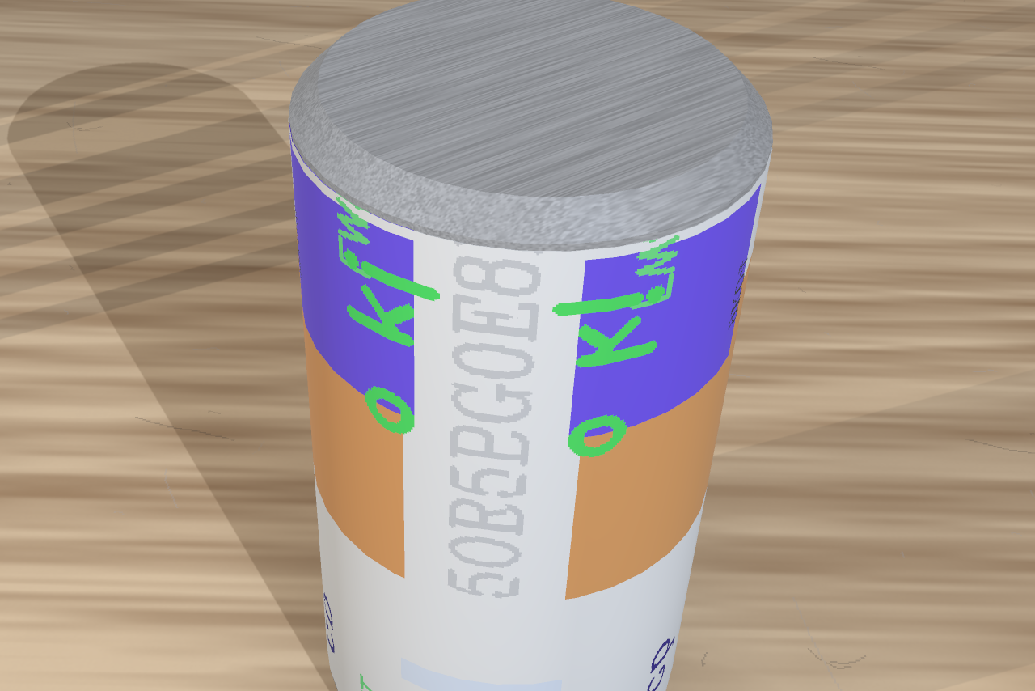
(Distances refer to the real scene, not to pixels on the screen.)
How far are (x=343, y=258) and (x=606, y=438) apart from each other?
43 mm

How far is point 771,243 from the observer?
0.367 metres

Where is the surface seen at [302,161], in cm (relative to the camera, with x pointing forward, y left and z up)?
(16.9, 2.8, 2.4)

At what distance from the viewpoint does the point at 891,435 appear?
0.307 metres

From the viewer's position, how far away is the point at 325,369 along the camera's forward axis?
0.614ft

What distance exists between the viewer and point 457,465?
0.179m

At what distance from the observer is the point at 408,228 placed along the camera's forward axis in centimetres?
15.8

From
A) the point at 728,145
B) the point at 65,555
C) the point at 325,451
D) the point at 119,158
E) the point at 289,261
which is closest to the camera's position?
the point at 728,145

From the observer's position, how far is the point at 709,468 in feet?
0.689

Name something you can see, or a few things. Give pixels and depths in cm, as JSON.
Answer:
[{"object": "can", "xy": [517, 334], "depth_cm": 16.3}]

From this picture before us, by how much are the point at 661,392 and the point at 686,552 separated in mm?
46

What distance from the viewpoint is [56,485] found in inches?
11.15

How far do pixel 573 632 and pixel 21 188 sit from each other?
0.242 meters

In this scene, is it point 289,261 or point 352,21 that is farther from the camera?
point 352,21

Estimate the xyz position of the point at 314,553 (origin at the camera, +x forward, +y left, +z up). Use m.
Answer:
(0.272, 0.042, -0.043)

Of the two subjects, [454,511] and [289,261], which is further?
[289,261]

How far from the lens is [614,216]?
0.157m

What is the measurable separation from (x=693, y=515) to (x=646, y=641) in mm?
24
